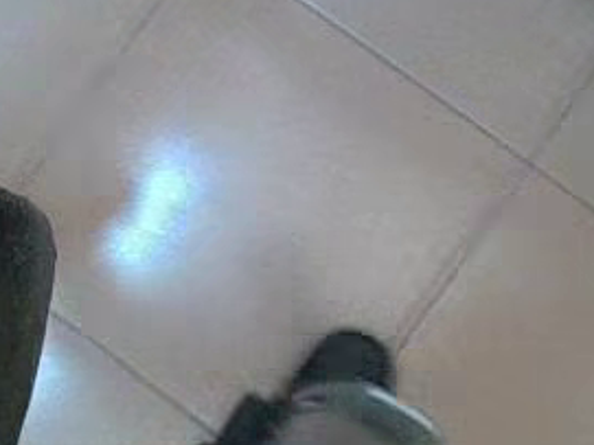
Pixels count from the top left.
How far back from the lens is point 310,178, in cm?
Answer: 65.8
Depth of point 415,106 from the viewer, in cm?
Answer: 66.1
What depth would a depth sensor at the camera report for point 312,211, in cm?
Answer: 65.8
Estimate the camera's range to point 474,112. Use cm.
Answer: 66.3
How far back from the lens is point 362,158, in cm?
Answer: 65.9
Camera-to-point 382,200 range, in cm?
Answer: 66.0
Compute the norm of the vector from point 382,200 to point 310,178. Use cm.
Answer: 5.6
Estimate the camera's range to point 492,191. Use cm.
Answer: 66.4
